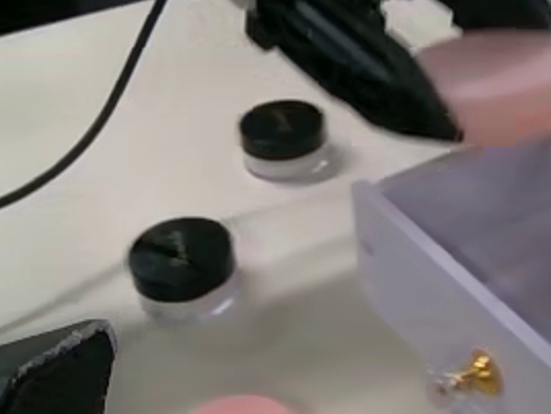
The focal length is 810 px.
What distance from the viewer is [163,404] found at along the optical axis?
354 mm

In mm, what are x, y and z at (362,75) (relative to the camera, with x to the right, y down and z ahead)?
(25, -38, 237)

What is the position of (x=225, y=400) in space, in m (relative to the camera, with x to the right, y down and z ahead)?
(-0.021, 0.081, 0.340)

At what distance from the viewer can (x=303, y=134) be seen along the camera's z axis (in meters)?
0.48

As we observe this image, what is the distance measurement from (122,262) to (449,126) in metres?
0.25

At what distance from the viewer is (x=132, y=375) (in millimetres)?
370

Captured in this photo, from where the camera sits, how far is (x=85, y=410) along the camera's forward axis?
90 millimetres

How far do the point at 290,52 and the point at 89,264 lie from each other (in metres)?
0.22

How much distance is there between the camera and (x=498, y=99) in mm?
226

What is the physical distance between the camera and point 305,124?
19.18 inches

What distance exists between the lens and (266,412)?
331 millimetres

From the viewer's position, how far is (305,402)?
1.136 feet

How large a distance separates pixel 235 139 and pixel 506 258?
27.2 cm

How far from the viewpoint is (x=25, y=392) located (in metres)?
0.07

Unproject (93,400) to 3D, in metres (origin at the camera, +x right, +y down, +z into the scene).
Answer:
(-0.021, 0.022, 0.093)

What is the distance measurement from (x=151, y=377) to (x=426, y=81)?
20.1 centimetres
